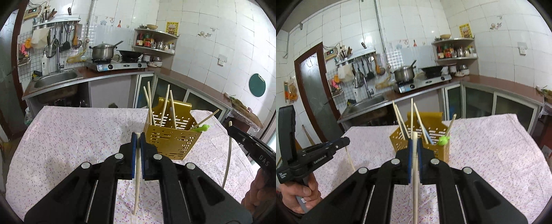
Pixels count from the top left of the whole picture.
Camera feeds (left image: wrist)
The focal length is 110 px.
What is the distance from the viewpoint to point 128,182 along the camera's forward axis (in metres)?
0.229

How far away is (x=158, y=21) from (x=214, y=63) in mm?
1345

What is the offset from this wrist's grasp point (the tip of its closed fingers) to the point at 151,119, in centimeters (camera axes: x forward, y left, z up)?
(13.3, -3.4, 1.1)

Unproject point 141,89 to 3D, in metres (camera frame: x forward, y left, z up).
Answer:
(1.427, -0.057, 0.277)

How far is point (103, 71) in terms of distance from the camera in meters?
1.003

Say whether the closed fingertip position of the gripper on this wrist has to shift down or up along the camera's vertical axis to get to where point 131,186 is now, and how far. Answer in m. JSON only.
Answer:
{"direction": "down", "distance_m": 0.161}

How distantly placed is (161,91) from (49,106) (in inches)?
53.59

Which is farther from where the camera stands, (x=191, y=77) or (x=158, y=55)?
(x=158, y=55)

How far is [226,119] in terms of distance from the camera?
1225 millimetres

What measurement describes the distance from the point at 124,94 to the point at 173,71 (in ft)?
3.308

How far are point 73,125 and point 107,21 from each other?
148.6 cm

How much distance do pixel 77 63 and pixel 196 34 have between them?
1848mm

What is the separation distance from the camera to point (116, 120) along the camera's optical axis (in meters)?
0.426

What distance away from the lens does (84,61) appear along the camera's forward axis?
1.165m

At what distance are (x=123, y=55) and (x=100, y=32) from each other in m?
0.494

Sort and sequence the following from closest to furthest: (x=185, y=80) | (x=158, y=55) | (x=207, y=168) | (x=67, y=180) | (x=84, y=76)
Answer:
(x=67, y=180), (x=207, y=168), (x=84, y=76), (x=185, y=80), (x=158, y=55)

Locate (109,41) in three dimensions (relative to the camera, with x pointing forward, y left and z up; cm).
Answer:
(127.5, 40.7, 99.7)

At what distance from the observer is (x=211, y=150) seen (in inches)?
13.83

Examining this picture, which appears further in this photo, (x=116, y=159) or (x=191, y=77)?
(x=191, y=77)

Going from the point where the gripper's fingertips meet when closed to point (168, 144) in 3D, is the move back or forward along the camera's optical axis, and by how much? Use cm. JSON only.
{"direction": "forward", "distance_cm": 14.2}

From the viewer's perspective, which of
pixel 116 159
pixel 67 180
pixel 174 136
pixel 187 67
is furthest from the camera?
pixel 187 67

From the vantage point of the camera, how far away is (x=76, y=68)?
1.057 m

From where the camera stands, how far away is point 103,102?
1.124 m

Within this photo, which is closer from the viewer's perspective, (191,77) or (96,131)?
(96,131)

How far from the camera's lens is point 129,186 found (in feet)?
0.719

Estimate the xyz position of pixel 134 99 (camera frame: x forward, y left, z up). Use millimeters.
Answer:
(1405, 42, 143)

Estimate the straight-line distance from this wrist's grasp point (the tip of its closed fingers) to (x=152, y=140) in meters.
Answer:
0.149
